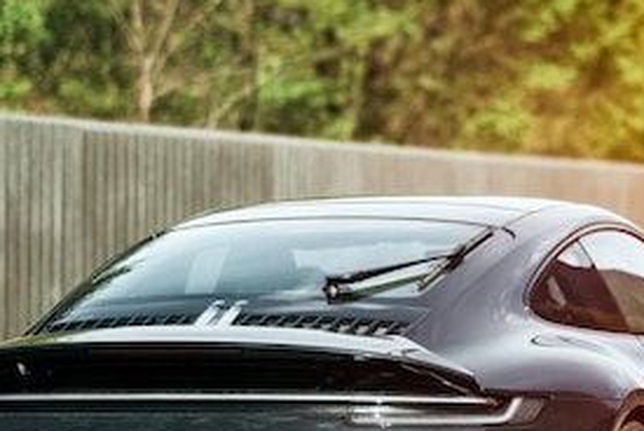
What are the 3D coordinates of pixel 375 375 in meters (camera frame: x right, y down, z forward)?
(0.13, 0.40, 6.97)

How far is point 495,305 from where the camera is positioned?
7505mm

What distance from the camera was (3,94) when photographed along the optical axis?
32217mm

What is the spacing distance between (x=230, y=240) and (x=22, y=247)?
1214cm

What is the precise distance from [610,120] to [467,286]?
44104 mm

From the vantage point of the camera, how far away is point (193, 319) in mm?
7369

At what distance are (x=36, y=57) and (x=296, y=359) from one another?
34.1 metres

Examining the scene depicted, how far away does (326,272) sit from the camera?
7.66m

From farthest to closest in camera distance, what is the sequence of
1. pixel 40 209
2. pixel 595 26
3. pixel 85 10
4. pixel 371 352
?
pixel 595 26
pixel 85 10
pixel 40 209
pixel 371 352

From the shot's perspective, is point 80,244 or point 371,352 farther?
point 80,244

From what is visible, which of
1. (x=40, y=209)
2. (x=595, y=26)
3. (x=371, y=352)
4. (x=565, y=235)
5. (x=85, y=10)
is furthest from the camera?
(x=595, y=26)

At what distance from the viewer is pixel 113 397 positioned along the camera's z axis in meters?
7.06

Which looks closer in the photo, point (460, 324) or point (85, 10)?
point (460, 324)

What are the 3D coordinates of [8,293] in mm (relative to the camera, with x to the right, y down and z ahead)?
(-2218, 556, 19902)

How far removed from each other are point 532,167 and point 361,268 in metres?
21.0

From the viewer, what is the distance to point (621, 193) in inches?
1189

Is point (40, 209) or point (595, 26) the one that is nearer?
point (40, 209)

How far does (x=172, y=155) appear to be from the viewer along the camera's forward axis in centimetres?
2237

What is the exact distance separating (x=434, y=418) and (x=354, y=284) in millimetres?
684

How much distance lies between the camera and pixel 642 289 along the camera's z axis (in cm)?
863

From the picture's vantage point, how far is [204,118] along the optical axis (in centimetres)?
4185

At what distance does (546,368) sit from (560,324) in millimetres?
516

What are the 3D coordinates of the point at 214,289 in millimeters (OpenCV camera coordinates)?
(-294, 202, 7679)
